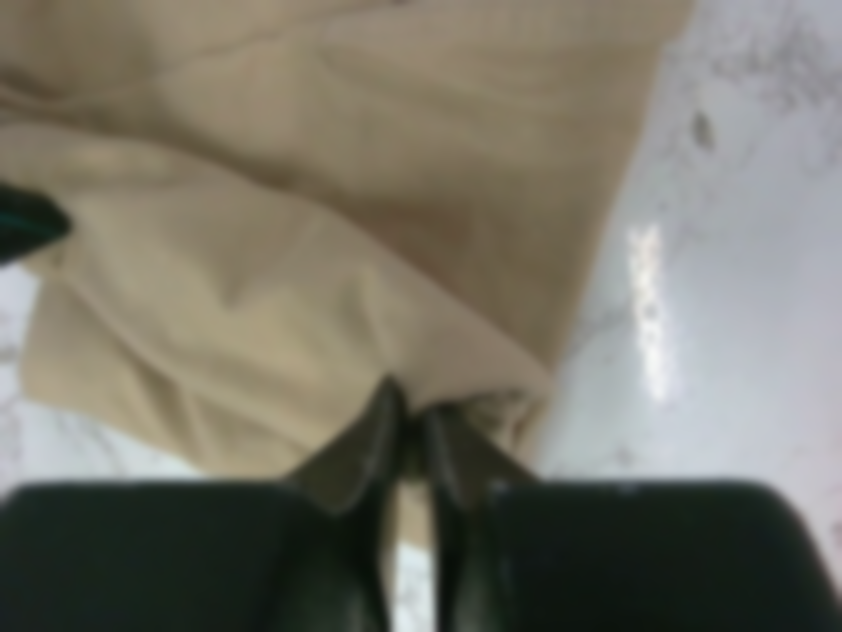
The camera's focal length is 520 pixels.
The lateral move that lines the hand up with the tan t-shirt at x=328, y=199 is 3.1 cm left.
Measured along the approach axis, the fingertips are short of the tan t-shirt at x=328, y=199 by 7.8 cm.
